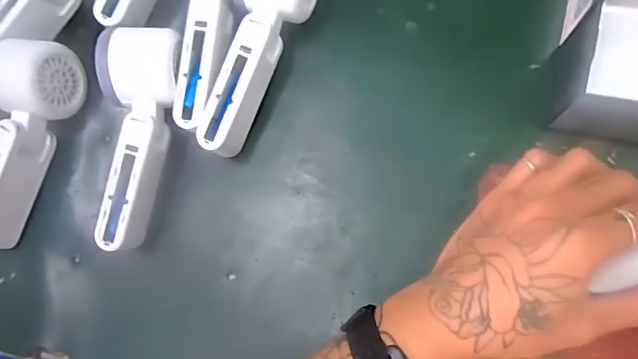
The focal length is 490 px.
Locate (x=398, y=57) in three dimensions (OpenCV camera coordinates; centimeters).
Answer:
(6.3, -9.4, 39.0)

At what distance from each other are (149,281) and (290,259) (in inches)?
4.45

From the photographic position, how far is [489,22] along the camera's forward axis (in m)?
0.379

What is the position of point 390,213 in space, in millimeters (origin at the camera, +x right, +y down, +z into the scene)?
(55, 26, 369)

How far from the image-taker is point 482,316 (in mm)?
258

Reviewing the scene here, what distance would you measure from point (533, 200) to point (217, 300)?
0.789ft

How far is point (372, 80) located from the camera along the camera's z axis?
39.1 centimetres

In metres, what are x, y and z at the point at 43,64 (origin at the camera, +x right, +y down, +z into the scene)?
(-0.200, -0.082, 0.372)

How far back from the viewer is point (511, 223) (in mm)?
268

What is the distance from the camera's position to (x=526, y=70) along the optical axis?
0.369 metres

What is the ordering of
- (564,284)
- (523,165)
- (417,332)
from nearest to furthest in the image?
(564,284)
(417,332)
(523,165)

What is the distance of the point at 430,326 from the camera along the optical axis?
270mm

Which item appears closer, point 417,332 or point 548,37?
point 417,332

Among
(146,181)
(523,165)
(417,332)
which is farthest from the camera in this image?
(146,181)

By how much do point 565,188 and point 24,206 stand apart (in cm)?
39.1

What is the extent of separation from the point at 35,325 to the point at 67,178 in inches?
4.79

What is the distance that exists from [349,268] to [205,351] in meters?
0.129

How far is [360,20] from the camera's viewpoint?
0.399 meters

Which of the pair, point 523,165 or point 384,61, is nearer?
point 523,165

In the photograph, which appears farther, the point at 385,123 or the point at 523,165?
the point at 385,123

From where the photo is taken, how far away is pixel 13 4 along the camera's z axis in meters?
0.396

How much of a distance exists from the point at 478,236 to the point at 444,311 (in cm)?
4.8

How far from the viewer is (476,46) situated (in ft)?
1.246
